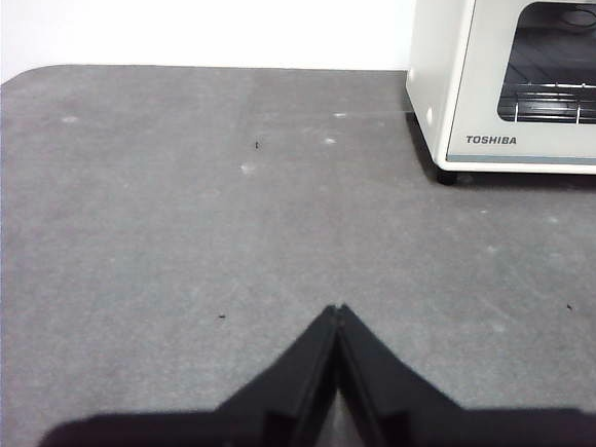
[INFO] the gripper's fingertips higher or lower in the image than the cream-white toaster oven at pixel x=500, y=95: lower
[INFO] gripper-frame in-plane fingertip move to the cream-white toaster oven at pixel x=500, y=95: 12.4 cm right / 4.0 cm up
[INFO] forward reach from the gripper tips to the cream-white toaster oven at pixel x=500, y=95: 26.6 cm
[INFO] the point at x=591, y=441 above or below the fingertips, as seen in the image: below
